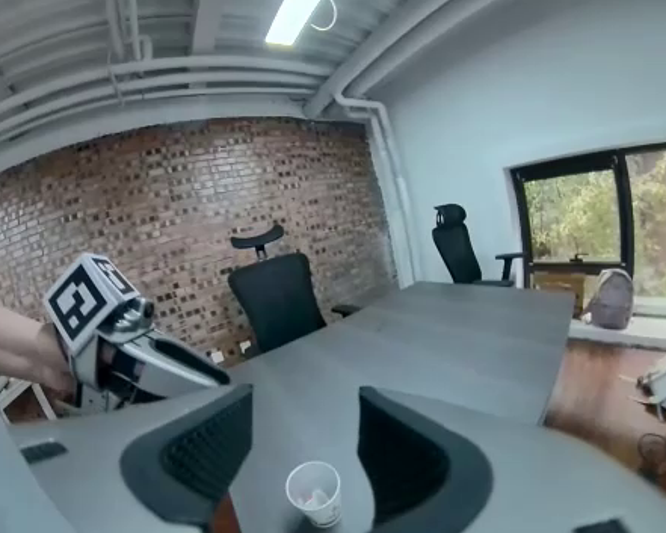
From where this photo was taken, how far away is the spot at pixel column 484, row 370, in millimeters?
Approximately 475 mm
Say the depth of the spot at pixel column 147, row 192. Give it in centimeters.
Approximately 132.4 cm
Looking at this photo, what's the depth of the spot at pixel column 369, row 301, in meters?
Approximately 2.434 m
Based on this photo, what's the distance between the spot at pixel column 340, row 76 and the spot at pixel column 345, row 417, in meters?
Approximately 2.215 m
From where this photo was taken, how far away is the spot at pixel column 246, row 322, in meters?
Approximately 1.745 m
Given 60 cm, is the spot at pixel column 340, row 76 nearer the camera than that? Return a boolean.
False
